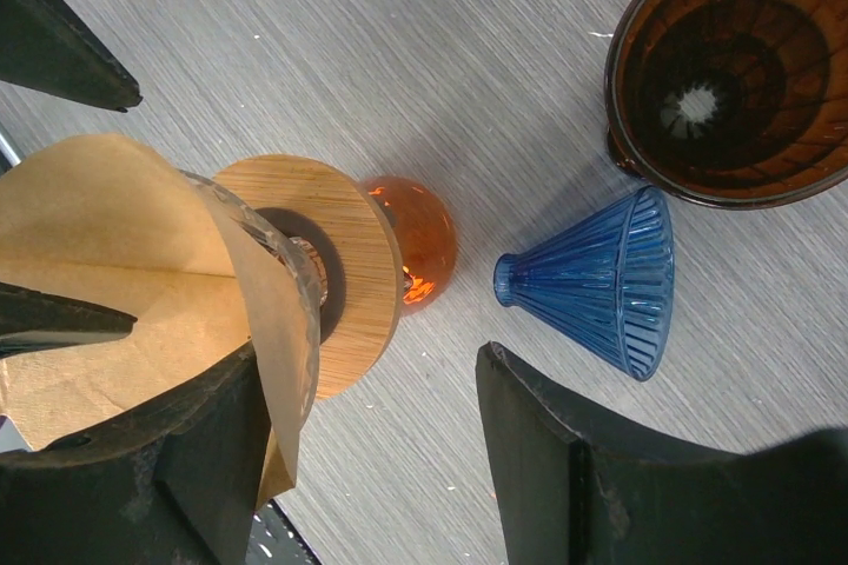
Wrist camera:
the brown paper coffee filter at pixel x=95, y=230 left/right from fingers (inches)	left by 3.4
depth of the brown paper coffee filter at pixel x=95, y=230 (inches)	6.1
